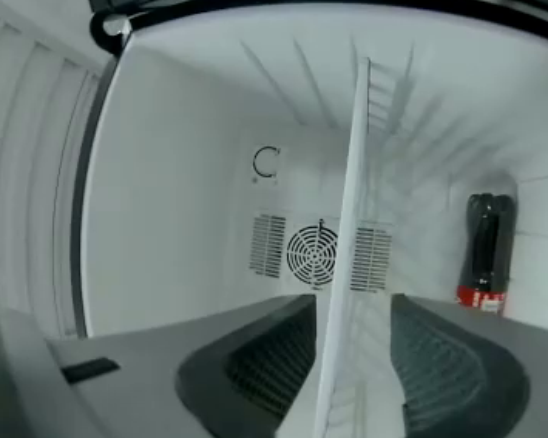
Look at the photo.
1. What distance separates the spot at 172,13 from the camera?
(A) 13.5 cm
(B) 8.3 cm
A
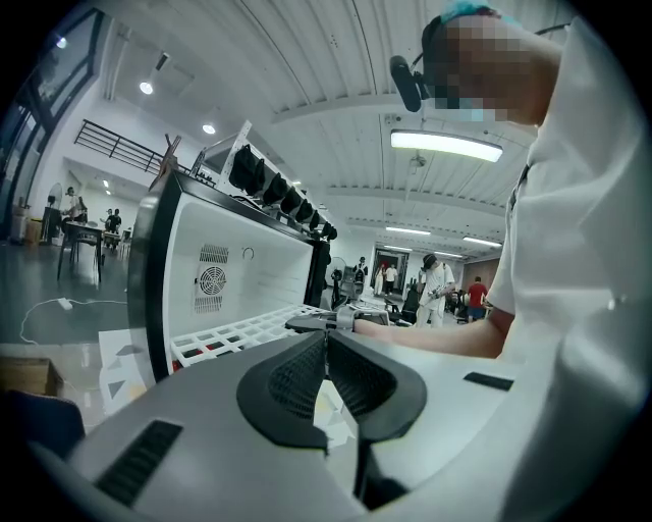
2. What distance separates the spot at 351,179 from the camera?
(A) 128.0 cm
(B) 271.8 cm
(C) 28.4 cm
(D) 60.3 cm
B
